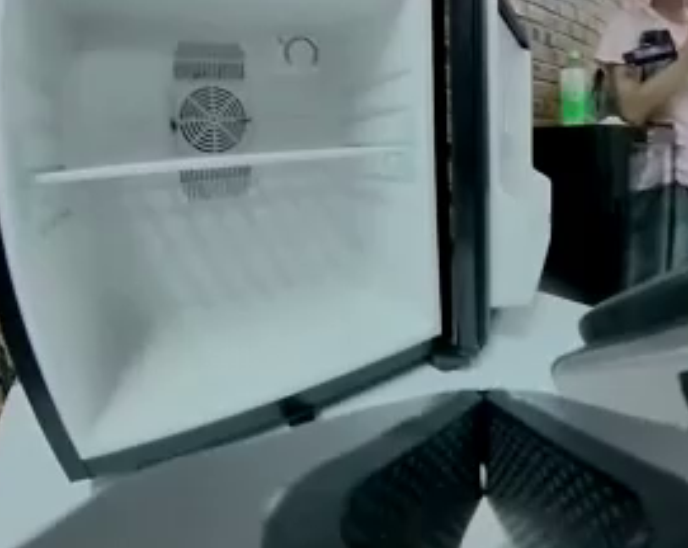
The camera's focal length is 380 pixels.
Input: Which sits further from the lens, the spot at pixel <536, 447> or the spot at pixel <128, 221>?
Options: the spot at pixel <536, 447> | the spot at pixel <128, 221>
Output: the spot at pixel <128, 221>
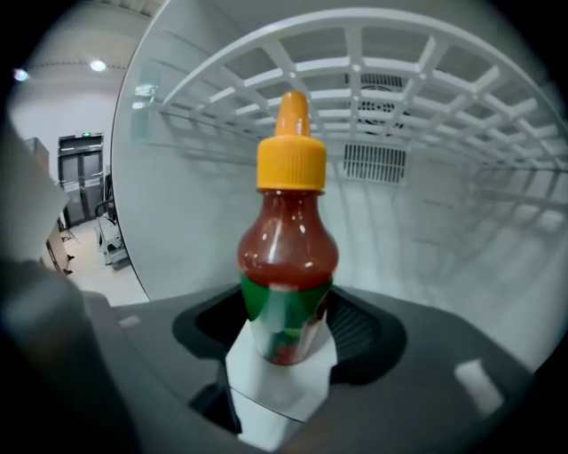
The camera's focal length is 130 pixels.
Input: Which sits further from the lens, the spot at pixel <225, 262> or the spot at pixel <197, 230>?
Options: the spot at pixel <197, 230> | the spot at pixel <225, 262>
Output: the spot at pixel <225, 262>
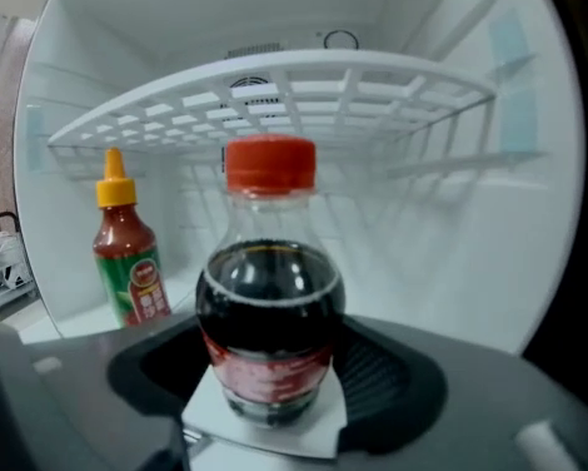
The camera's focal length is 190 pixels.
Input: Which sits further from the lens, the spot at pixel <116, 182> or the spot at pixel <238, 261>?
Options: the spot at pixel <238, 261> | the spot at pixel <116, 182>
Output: the spot at pixel <116, 182>
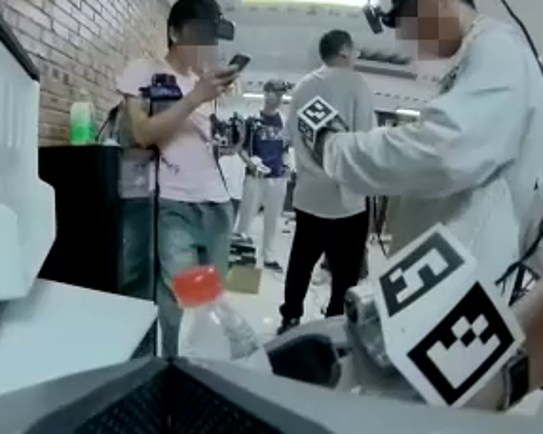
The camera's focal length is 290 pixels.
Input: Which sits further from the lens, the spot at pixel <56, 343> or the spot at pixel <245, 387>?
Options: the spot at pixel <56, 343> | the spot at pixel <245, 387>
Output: the spot at pixel <56, 343>
